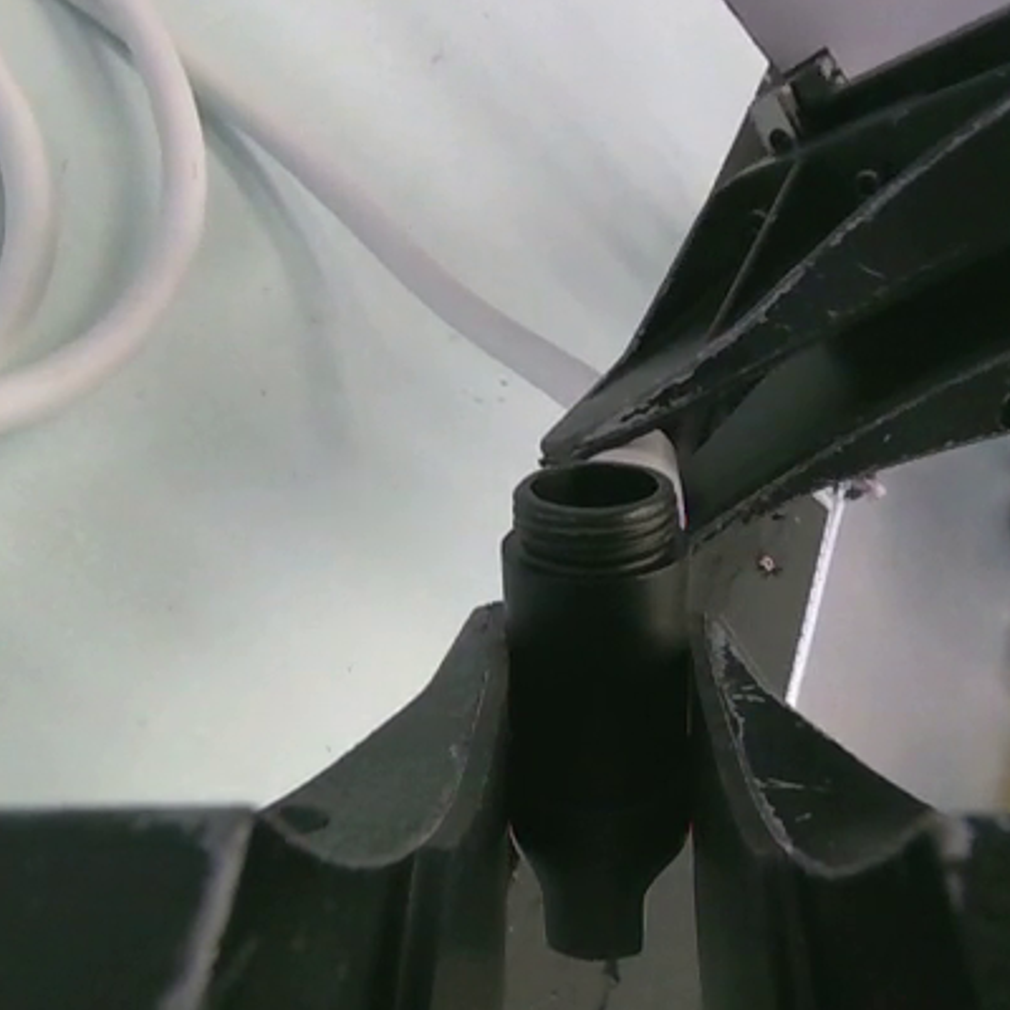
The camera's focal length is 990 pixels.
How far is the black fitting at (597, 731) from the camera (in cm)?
13.0
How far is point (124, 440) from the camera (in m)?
0.314
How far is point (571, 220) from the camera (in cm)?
49.8
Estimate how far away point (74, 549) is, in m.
0.294
